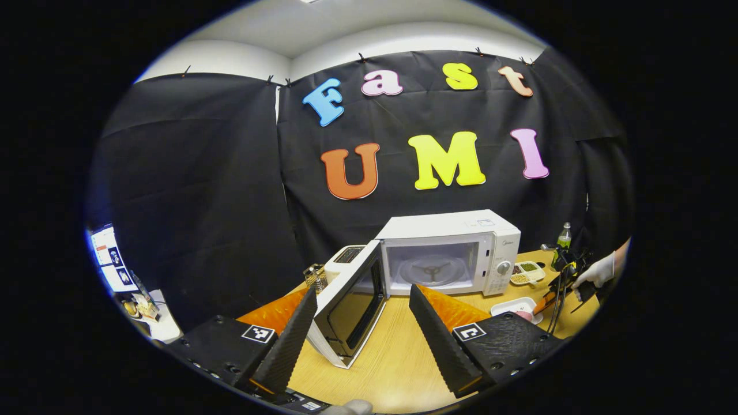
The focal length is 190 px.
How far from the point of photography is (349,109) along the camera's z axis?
82.0 centimetres

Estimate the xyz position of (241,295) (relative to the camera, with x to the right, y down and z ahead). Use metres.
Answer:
(-0.631, 0.481, 0.673)

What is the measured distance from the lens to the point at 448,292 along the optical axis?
0.47 m

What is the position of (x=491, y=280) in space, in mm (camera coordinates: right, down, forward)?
(339, 217, 386)

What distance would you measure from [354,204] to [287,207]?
0.37 metres

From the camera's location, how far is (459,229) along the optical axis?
44.7cm

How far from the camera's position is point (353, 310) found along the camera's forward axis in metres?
0.32

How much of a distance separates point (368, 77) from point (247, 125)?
724mm

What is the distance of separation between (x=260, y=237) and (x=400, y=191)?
728 millimetres

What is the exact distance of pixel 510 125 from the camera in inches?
24.24

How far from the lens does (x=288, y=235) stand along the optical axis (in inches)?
36.02

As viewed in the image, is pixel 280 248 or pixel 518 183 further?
pixel 280 248

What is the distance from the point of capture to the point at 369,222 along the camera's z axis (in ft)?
2.83

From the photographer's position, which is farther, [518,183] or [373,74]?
[373,74]

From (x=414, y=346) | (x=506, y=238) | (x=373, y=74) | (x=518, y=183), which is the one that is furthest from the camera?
(x=373, y=74)

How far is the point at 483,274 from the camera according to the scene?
1.368ft

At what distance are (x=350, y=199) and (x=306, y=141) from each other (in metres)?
0.44
